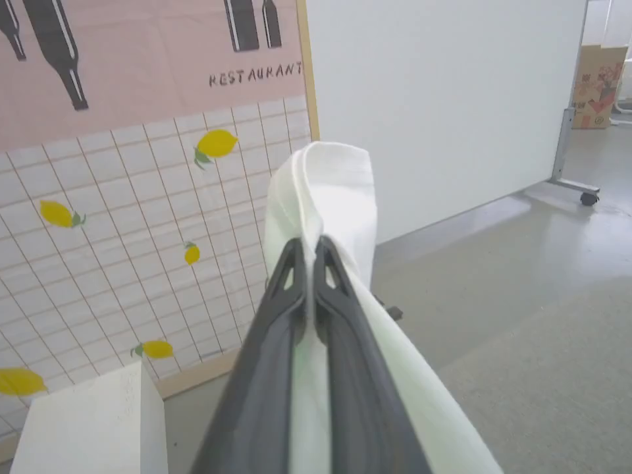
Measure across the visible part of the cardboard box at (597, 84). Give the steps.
True size ≈ 46.7 cm
Edge pixels: (589, 128), (604, 48)
Size in the image = √((604 - 589)² + (128 - 48)²) = 81 px
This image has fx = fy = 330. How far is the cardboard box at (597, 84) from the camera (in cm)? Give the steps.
Depth = focal length · true size / size in the image = 330 · 46.7 / 81 = 190.3 cm
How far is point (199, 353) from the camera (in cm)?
71.6
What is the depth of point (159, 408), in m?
0.686
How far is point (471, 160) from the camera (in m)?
1.064
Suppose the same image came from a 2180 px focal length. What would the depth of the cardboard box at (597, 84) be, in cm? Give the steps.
Depth = focal length · true size / size in the image = 2180 · 46.7 / 81 = 1256.9 cm
